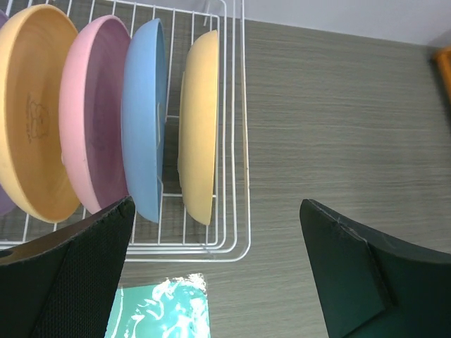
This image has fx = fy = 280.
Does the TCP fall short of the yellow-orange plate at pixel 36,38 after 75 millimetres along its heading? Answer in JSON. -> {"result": true}
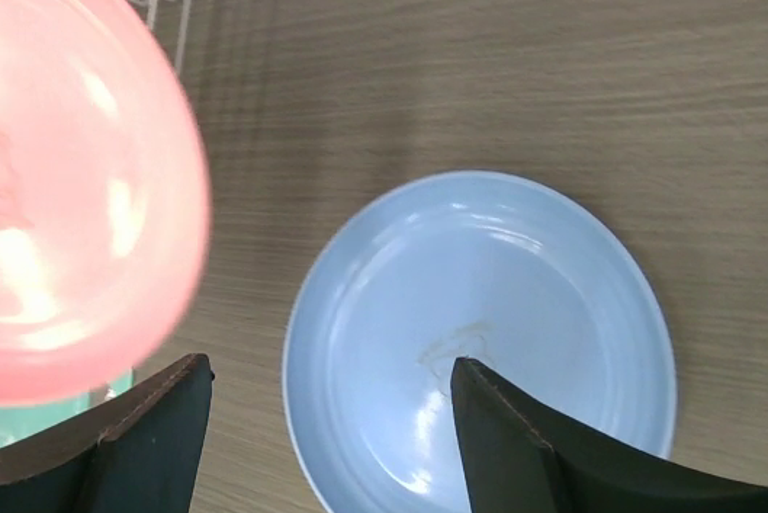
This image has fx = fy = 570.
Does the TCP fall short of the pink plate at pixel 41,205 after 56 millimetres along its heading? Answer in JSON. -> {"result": true}
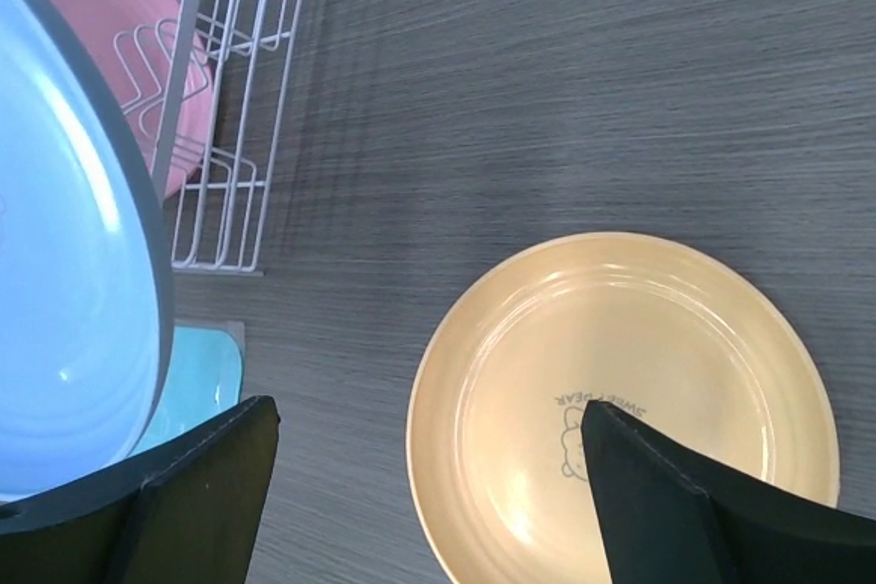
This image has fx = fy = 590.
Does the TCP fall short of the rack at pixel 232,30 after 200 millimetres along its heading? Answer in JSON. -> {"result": true}
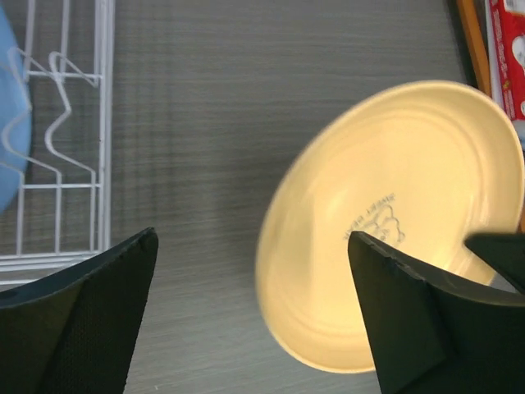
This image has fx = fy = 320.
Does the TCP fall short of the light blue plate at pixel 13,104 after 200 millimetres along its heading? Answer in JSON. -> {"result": false}
